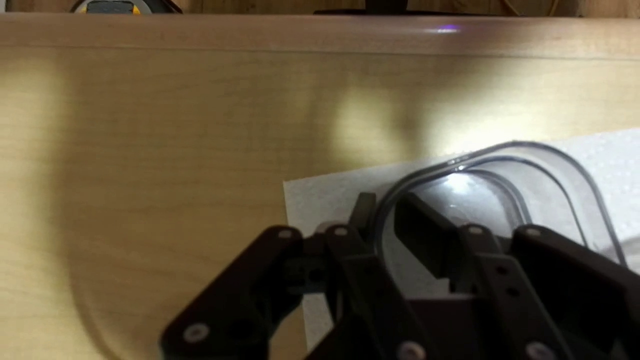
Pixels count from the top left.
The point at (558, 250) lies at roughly 11.2 cm from the camera.
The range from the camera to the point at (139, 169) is 20.2 cm.
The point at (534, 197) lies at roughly 17.2 cm from the camera.
